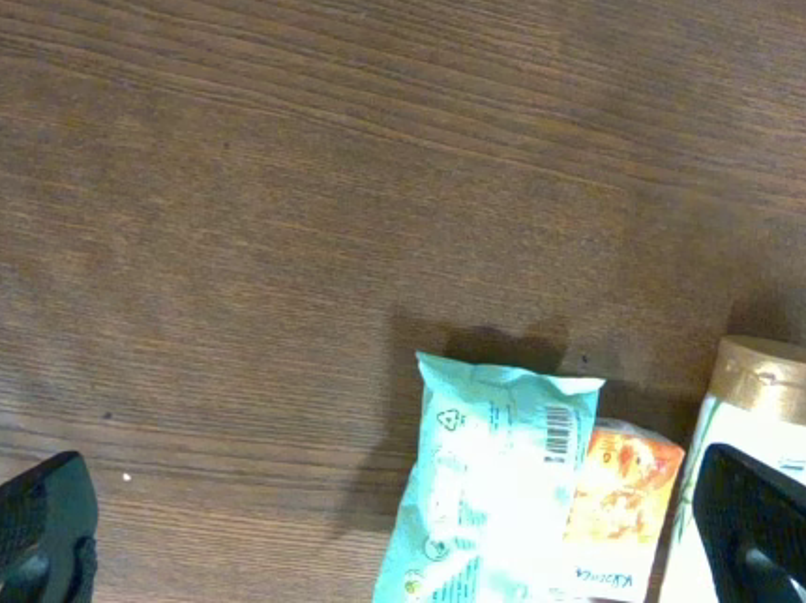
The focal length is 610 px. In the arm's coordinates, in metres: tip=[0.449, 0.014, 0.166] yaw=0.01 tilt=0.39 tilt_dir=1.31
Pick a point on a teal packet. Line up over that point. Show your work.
Teal packet: at (507, 416)
Where the gripper would land: (352, 312)
Error right in the picture ≈ 0.061 m
Error up in the picture ≈ -0.039 m
Picture right, in the arm's axes = (cos(yaw), sin(yaw)) = (cos(0.01), sin(0.01)) = (1.000, 0.010)
Picture up, in the arm's axes = (-sin(yaw), cos(yaw)) = (-0.010, 1.000)
Move = error right × picture right + error up × picture up = 0.061 × (1.000, 0.010) + (-0.039) × (-0.010, 1.000) = (0.061, -0.038) m
New position = tip + move = (0.449, 0.014) + (0.061, -0.038) = (0.510, -0.024) m
Distance to move = √(0.061² + (-0.038)²) = 0.072 m
Lined up before moving (within 0.02 m)? 0.072 ≥ 0.02, so no
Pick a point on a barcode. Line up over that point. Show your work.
Barcode: at (557, 416)
Where the gripper would land: (352, 312)
Error right in the picture ≈ 0.084 m
Error up in the picture ≈ -0.041 m
Picture right, in the arm's axes = (cos(yaw), sin(yaw)) = (cos(0.01), sin(0.01)) = (1.000, 0.010)
Picture up, in the arm's axes = (-sin(yaw), cos(yaw)) = (-0.010, 1.000)
Move = error right × picture right + error up × picture up = 0.084 × (1.000, 0.010) + (-0.041) × (-0.010, 1.000) = (0.084, -0.040) m
New position = tip + move = (0.449, 0.014) + (0.084, -0.040) = (0.533, -0.026) m
Distance to move = √(0.084² + (-0.040)²) = 0.093 m
Lined up before moving (within 0.02 m)? 0.093 ≥ 0.02, so no
